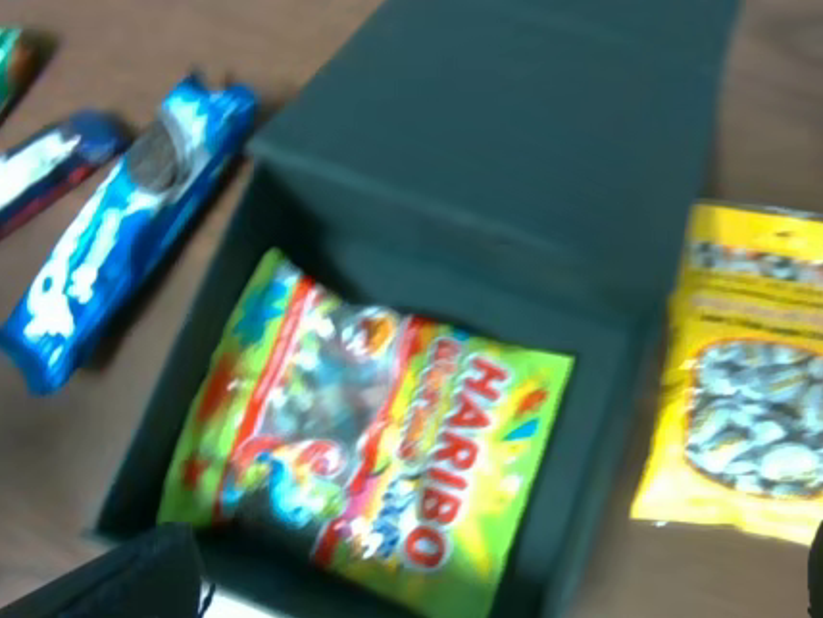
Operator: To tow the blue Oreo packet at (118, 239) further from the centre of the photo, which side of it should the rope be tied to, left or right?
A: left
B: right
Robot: A
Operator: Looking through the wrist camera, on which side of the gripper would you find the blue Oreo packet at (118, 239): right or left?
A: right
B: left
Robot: B
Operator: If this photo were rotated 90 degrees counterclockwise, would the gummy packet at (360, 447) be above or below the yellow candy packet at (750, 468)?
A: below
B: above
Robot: A
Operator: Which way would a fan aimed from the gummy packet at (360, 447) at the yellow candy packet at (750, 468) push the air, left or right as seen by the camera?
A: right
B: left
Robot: A
